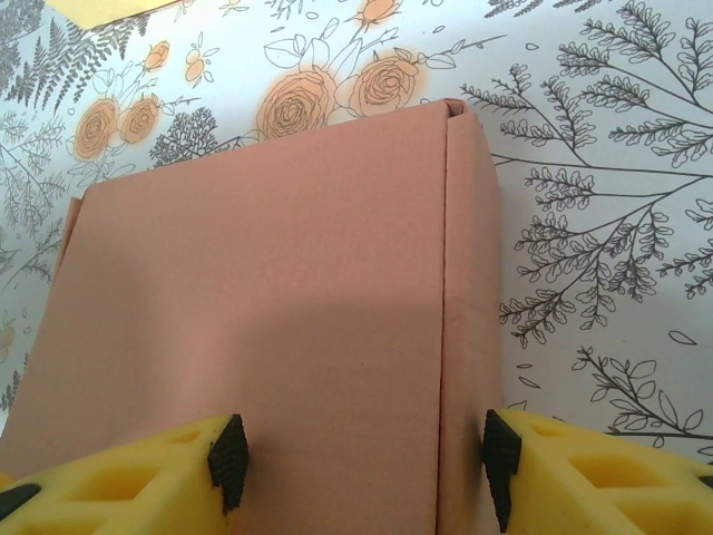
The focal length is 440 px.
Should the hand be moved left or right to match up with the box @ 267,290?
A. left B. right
A.
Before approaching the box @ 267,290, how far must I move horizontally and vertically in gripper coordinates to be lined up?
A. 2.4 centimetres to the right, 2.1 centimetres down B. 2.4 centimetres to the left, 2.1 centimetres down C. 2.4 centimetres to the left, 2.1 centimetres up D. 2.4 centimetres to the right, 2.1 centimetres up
C.
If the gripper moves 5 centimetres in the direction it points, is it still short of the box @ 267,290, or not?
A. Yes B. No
B.
